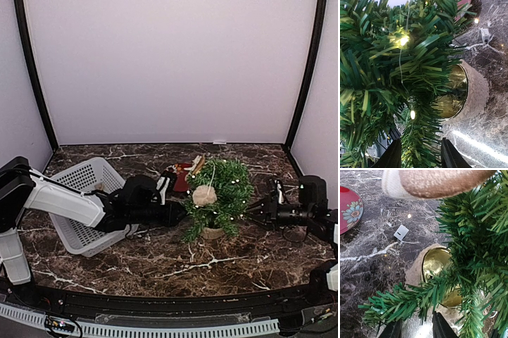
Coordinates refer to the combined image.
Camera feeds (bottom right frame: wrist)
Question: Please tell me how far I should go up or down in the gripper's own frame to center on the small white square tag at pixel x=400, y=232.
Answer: up 3cm

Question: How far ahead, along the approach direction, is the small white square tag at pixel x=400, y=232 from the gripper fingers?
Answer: 18cm

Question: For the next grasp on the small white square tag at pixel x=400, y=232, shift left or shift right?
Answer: left

